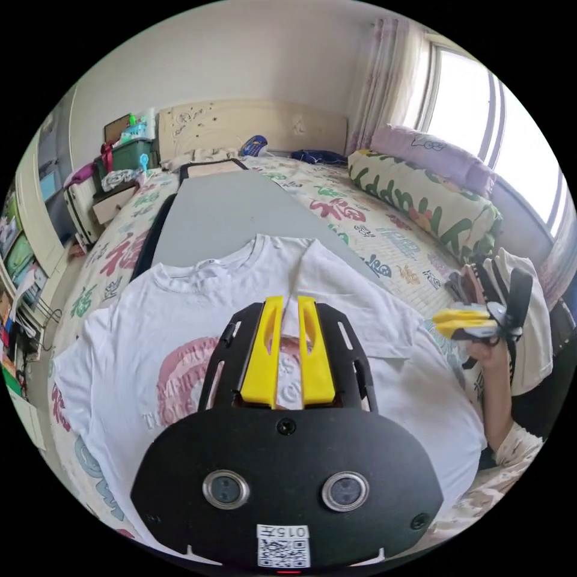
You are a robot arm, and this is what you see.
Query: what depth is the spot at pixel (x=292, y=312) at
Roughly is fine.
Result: 300 millimeters
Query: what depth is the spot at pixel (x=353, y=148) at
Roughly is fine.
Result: 1529 millimeters
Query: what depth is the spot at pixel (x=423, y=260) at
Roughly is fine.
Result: 515 millimeters
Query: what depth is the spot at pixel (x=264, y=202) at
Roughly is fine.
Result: 600 millimeters
